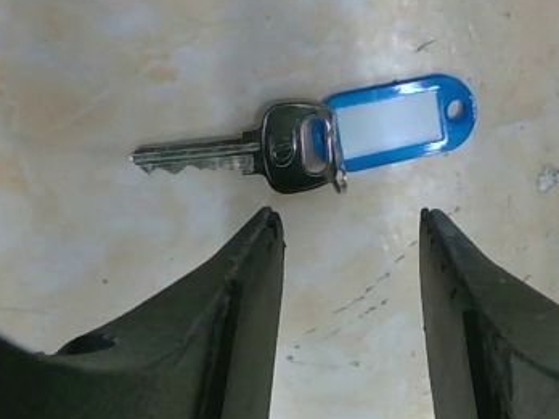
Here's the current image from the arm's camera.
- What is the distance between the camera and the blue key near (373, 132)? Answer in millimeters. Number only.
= 173
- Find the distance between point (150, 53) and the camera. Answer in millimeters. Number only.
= 155
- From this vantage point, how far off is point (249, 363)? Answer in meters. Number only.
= 0.104
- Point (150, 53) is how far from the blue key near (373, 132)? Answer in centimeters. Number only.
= 6.3
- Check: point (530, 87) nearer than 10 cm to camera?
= nope
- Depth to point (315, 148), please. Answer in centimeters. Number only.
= 16.9
